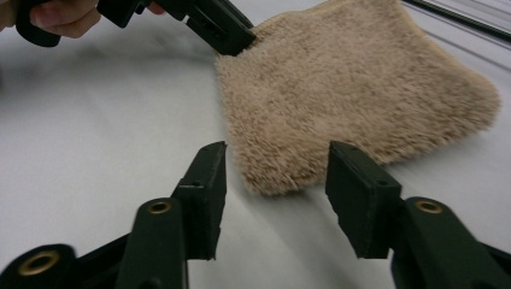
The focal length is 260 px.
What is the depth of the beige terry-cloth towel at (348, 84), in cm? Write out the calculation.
Actual span ≈ 12.6 cm
Edge pixels: (227, 119), (450, 56)
Span in pixels = √((450 - 227)² + (119 - 56)²) = 232 px
Distance from the camera = focal length × actual span / span in pixels = 260 × 12.6 / 232 = 14.1 cm
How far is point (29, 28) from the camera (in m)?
0.187
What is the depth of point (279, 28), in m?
0.176
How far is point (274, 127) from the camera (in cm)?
13.8
